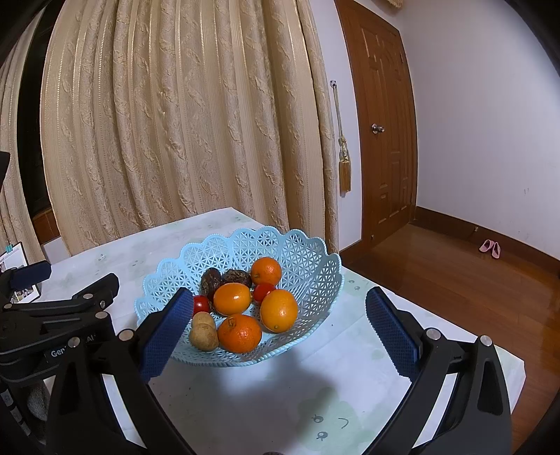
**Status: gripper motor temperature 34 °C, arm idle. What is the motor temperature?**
The gripper motor temperature is 34 °C.

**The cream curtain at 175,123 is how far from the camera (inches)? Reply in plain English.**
The distance between the lens and the cream curtain at 175,123 is 22.4 inches.

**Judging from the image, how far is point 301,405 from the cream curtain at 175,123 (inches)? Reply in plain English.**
Point 301,405 and the cream curtain at 175,123 are 29.0 inches apart.

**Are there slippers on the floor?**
Yes, a pink pair

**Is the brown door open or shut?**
Shut

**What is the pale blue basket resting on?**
The white table

